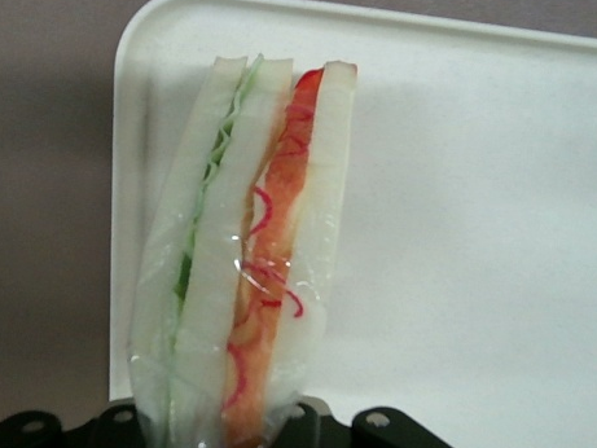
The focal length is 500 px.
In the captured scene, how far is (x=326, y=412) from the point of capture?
126 millimetres

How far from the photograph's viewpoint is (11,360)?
0.840ft

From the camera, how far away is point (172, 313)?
119 mm

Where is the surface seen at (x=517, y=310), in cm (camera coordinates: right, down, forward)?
(10.2, 4.0, 23.8)

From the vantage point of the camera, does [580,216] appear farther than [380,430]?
Yes

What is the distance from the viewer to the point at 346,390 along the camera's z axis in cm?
25.3

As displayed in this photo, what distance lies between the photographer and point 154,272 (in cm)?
12.5

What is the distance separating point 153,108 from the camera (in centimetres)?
21.3

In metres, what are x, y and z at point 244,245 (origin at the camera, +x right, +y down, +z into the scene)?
(-0.014, 0.005, 0.125)

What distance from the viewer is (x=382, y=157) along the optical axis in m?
0.217

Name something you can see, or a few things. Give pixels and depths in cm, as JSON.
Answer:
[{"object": "sandwich", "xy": [245, 288], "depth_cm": 11.9}, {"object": "cream tray", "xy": [490, 223], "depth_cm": 22.5}]

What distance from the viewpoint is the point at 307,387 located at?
253mm

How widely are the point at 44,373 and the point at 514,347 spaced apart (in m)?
0.237

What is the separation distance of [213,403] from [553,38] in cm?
18.8

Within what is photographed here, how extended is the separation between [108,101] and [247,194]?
0.116 metres

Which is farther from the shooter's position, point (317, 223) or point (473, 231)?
point (473, 231)

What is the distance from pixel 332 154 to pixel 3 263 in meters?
0.182

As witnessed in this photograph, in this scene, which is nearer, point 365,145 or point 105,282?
point 365,145
